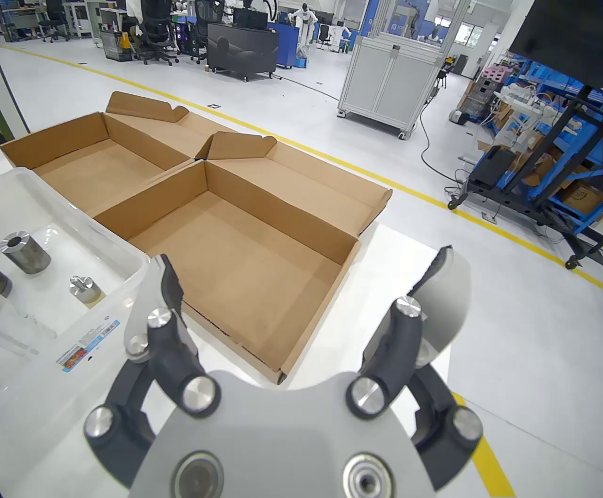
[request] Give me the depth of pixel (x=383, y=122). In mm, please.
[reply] 2803 millimeters
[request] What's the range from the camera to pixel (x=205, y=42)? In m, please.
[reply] 3.830 meters
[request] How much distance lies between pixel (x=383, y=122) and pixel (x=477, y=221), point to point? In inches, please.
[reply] 69.2 inches
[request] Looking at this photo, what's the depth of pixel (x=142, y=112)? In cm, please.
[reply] 58.8 centimeters
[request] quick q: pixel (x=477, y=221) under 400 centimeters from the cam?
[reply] Yes
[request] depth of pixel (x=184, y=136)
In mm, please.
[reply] 560 millimeters
